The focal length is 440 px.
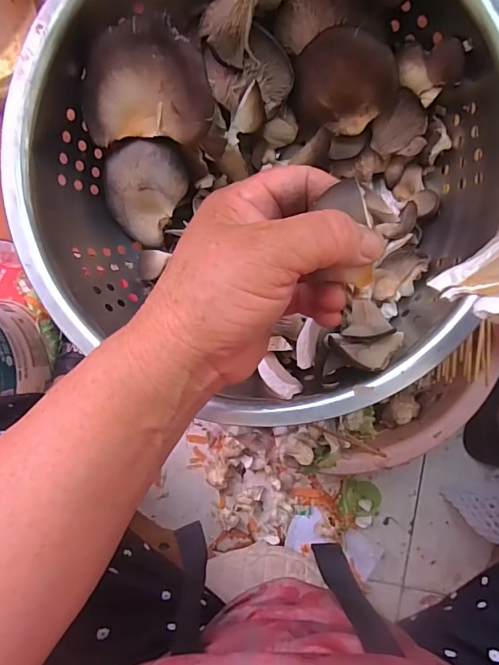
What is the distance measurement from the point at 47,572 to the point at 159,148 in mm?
287

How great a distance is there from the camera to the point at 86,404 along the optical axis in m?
0.185

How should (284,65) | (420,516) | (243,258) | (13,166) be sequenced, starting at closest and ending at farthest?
(243,258) < (13,166) < (284,65) < (420,516)

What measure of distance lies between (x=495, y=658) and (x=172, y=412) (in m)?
0.312

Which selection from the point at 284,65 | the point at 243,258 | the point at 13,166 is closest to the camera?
the point at 243,258

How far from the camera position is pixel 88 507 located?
0.190m

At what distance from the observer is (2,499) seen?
0.586 ft

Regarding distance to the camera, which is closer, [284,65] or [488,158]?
[488,158]

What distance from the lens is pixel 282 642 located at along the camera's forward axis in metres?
0.260

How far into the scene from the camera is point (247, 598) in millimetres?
366

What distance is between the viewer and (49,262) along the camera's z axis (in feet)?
1.065

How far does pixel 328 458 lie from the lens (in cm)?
49.5

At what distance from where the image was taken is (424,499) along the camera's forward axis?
0.685 meters

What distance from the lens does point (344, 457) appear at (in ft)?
1.705

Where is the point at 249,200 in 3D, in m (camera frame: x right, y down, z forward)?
(0.000, -0.061, 0.205)

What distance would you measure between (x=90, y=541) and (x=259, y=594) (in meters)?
0.223

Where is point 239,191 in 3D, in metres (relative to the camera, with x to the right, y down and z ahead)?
(-0.005, -0.066, 0.207)

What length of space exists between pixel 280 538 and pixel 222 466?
0.482 ft

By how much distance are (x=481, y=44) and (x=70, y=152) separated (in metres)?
0.312

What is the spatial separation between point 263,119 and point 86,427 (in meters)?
0.285

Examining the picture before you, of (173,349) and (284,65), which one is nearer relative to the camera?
(173,349)

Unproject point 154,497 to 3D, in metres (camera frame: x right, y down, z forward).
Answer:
(-0.151, 0.261, 0.702)

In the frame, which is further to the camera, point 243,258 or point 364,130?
point 364,130
